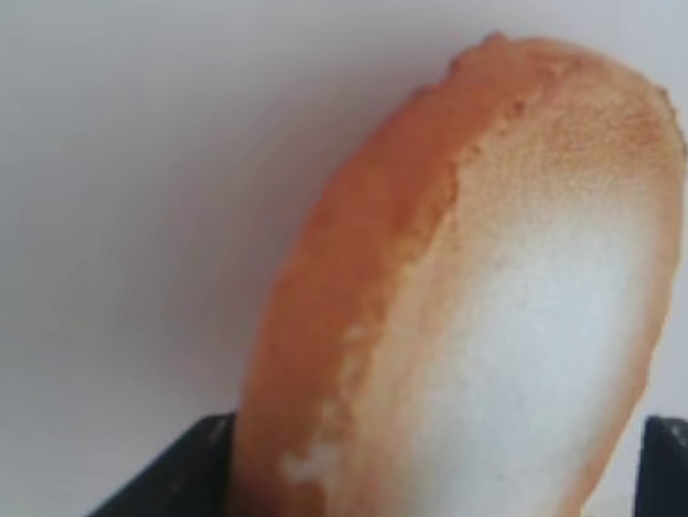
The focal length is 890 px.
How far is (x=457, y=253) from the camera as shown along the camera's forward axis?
0.09 metres

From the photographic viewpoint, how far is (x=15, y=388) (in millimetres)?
133

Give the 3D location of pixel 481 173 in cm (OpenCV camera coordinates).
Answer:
(1.4, -0.9, 9.1)

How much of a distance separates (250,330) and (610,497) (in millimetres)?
114

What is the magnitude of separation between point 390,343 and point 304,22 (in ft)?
0.17

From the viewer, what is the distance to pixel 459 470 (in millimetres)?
103

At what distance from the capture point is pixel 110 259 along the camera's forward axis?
127 millimetres

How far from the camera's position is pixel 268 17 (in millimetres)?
117

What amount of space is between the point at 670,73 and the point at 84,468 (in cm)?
11.5

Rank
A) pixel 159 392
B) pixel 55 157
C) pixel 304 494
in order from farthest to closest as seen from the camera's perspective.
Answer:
pixel 159 392
pixel 55 157
pixel 304 494

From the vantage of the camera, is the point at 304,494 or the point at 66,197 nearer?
the point at 304,494

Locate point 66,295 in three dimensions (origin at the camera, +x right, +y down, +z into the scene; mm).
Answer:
(-38, 5, 128)

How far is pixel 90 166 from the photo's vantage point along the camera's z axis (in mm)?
119

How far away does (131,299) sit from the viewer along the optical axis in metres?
0.13

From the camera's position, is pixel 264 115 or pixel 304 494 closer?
pixel 304 494

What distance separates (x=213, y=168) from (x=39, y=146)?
0.02 m

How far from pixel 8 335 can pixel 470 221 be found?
0.07 metres

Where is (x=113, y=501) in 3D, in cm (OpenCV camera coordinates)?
(-2.3, 2.5, 9.6)

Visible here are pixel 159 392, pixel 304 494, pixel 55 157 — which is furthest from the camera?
pixel 159 392

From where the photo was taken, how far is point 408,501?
9.9cm

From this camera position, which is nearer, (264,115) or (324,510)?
(324,510)

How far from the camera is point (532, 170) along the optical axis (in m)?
0.10

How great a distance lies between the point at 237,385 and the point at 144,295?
0.96 inches
